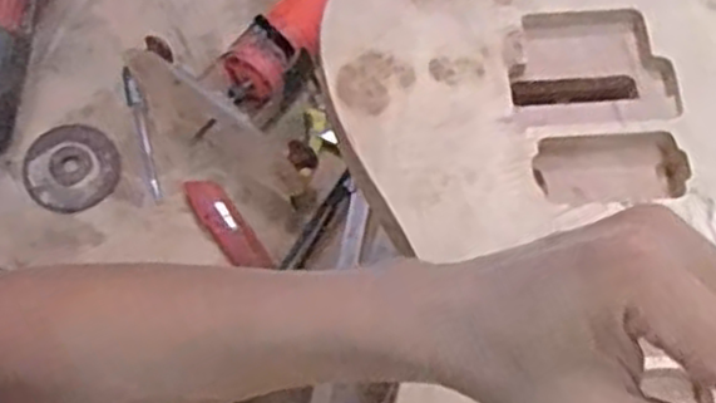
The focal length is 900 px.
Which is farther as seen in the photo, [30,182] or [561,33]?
[30,182]

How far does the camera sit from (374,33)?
0.551 m

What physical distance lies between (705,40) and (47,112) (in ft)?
1.902

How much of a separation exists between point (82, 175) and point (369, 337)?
0.560 meters

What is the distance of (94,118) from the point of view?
2.816 ft

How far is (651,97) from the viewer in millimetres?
544

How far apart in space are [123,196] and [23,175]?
0.095m

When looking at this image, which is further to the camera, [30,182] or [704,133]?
[30,182]

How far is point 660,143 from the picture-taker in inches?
20.60

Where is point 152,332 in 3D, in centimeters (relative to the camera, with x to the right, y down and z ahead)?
(-8.2, 5.2, 35.1)

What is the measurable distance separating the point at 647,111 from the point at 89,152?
503 mm

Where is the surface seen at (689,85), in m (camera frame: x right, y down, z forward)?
(0.187, -0.064, 0.540)

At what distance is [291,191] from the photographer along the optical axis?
0.810 m

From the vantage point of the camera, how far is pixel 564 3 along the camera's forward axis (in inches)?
21.87

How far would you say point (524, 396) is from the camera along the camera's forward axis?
0.294 m

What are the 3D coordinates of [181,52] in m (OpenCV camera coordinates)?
(-0.176, -0.147, 0.899)

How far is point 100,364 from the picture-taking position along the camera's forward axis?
357 mm

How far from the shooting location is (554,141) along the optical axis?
520 millimetres

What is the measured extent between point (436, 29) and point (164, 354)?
28.4 centimetres

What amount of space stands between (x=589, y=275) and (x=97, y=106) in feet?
2.196
